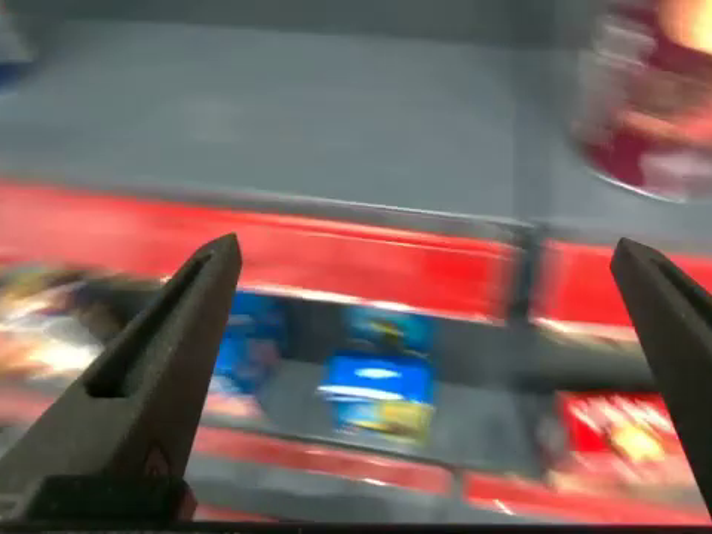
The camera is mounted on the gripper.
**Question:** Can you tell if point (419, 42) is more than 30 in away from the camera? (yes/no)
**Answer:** no

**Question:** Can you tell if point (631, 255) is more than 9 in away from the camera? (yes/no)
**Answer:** no

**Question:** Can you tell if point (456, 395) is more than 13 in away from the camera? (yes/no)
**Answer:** yes

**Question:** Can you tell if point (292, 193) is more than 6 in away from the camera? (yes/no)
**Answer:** yes

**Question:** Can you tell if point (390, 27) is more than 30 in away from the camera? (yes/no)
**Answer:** no

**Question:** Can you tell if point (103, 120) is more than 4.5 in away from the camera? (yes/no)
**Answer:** yes

